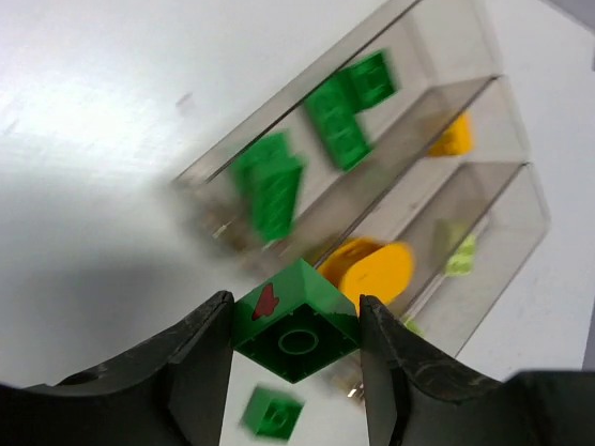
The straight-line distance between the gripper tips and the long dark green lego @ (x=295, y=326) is 1.7 cm.
